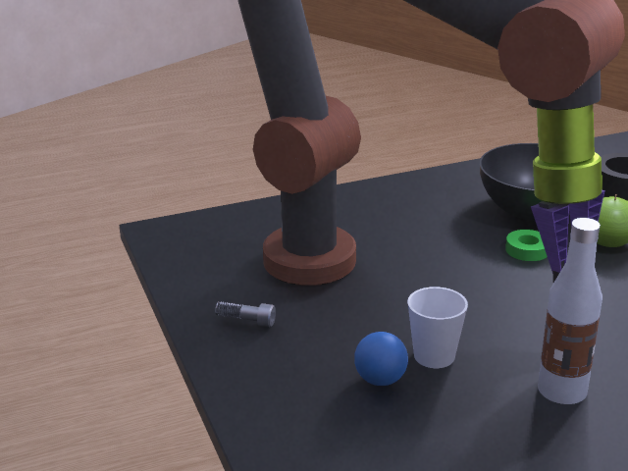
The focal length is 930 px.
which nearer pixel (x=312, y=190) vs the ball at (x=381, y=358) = ball at (x=381, y=358)
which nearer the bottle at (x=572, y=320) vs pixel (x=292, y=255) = bottle at (x=572, y=320)
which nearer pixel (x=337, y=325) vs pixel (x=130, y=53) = pixel (x=337, y=325)
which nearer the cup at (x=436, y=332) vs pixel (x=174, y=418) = cup at (x=436, y=332)
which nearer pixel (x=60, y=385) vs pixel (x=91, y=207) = pixel (x=60, y=385)
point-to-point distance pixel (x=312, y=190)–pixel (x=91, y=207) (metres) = 2.39
